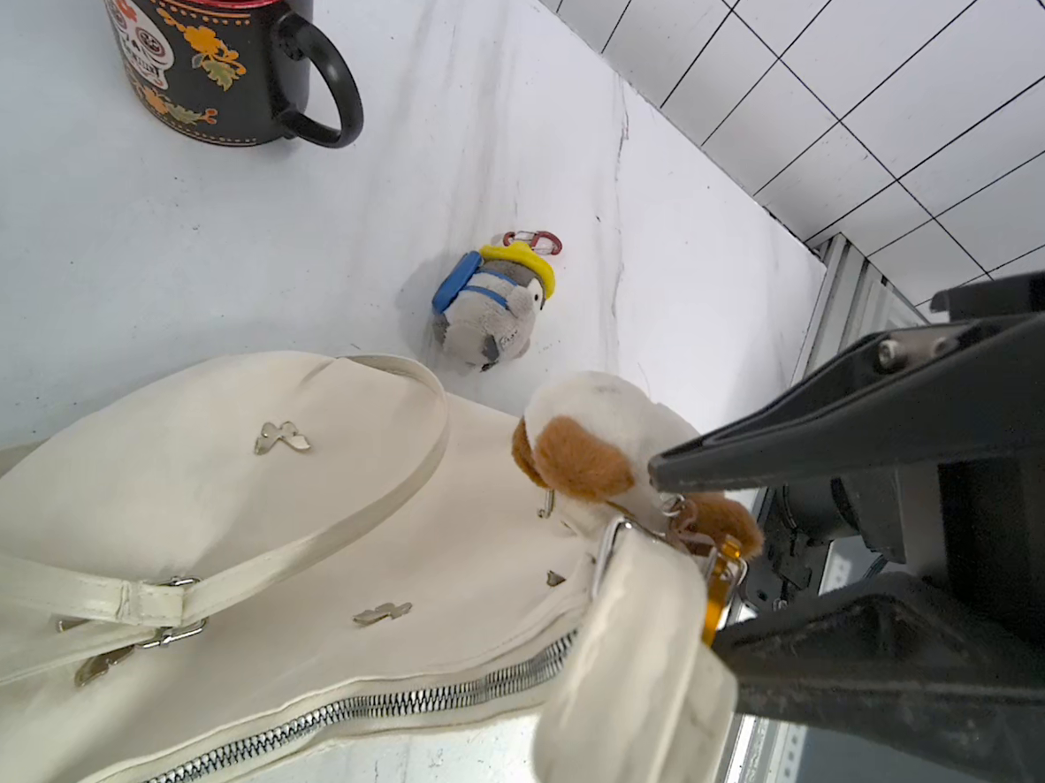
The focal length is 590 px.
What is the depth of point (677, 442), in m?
0.159
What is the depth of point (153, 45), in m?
0.302
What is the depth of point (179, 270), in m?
0.345
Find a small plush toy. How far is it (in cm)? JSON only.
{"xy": [499, 286], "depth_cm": 38.2}
